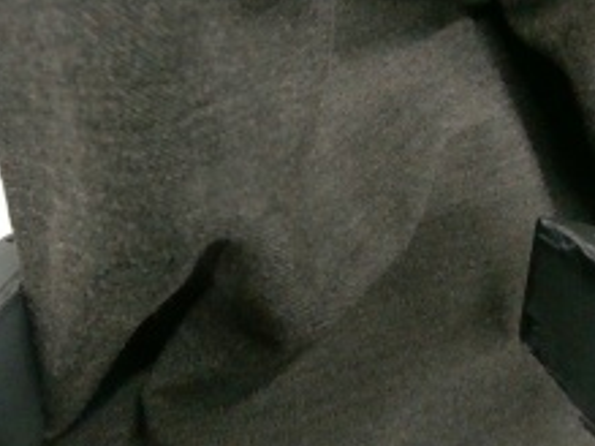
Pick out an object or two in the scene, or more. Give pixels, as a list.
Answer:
- garment (335, 156)

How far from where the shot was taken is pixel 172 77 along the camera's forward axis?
0.07 meters

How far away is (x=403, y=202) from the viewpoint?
4.72 inches

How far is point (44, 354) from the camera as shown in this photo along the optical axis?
0.08 m

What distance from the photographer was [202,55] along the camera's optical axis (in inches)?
2.93

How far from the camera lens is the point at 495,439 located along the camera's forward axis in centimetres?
13.3

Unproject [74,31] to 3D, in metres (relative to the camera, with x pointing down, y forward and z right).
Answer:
(-0.022, 0.066, -0.026)

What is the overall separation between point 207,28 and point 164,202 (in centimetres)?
2.3

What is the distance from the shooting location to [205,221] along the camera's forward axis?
0.264 ft

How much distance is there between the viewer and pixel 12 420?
2.89 inches

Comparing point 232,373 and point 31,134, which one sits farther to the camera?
point 232,373

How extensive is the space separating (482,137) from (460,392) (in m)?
0.06

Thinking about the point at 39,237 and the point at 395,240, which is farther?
the point at 395,240

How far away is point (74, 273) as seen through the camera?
0.07 metres

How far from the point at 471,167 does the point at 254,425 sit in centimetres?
7.1

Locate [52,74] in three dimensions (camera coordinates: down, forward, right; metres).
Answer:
(-0.017, 0.067, -0.029)
